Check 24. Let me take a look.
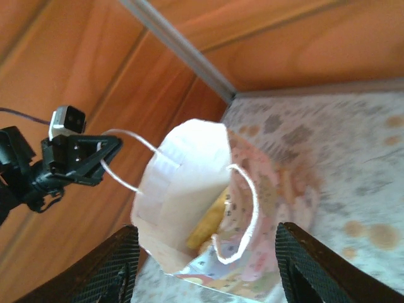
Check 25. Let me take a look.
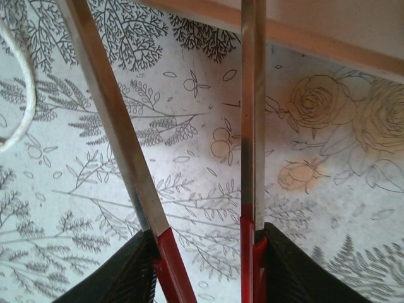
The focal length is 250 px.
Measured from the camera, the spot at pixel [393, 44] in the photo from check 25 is 4.2 in away.
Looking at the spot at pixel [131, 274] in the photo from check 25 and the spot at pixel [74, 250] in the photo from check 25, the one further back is the spot at pixel [74, 250] in the photo from check 25.
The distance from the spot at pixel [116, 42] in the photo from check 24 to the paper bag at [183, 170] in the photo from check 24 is 17.3 in.
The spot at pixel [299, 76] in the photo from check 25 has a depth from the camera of 4.6 in.
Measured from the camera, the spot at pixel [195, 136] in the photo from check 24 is 15.9 in away.
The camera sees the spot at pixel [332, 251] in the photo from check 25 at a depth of 5.8 in.
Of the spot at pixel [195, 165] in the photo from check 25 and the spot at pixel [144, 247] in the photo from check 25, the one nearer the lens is the spot at pixel [144, 247] in the photo from check 25.
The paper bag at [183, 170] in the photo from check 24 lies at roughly 16.9 in from the camera.
